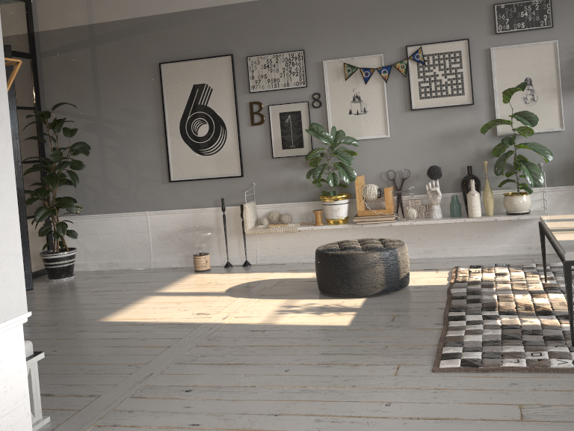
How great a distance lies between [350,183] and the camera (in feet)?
20.9

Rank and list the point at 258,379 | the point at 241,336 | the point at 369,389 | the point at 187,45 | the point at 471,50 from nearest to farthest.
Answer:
the point at 369,389
the point at 258,379
the point at 241,336
the point at 471,50
the point at 187,45

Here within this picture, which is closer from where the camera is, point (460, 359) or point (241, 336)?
point (460, 359)

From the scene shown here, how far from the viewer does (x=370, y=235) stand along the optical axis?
6.39 metres

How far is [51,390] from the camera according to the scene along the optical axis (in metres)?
3.59

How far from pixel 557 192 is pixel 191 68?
372cm

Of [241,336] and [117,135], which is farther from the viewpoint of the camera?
[117,135]

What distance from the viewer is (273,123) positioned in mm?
6502

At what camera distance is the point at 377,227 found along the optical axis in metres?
6.37

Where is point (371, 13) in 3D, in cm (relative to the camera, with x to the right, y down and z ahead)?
(80, -191, 612)

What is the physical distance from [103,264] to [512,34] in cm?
477

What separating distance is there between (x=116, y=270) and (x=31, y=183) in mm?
1289

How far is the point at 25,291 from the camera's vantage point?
271 centimetres

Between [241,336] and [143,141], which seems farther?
[143,141]

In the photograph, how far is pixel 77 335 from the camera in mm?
4634

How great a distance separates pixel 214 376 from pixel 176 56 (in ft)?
13.4

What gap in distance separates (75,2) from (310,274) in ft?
12.7

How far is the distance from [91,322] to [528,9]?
4.49 metres

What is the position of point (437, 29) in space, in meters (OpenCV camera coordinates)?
(1.40, -1.72, 5.97)

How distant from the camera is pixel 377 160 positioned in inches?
247

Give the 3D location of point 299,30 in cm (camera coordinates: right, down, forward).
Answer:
(12, -180, 633)

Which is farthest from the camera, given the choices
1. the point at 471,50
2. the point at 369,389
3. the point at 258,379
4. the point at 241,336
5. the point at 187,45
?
the point at 187,45

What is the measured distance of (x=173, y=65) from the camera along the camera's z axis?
264 inches
